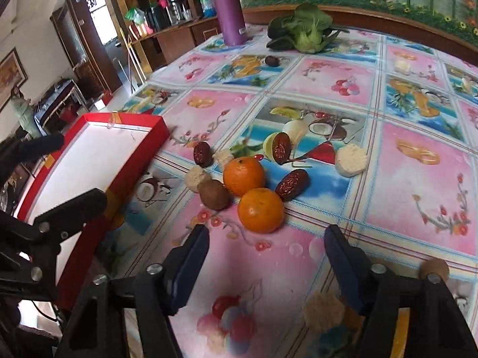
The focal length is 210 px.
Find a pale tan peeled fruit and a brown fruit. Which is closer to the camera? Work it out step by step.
Pale tan peeled fruit: at (324, 312), depth: about 9.7 cm
Brown fruit: at (296, 181), depth: about 16.1 cm
Compare the depths: 9.7 < 16.1
Closer to the camera: pale tan peeled fruit
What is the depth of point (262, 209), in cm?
13.9
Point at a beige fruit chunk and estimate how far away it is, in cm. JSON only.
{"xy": [197, 175], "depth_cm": 17.9}
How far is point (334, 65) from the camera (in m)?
0.30
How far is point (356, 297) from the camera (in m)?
0.06
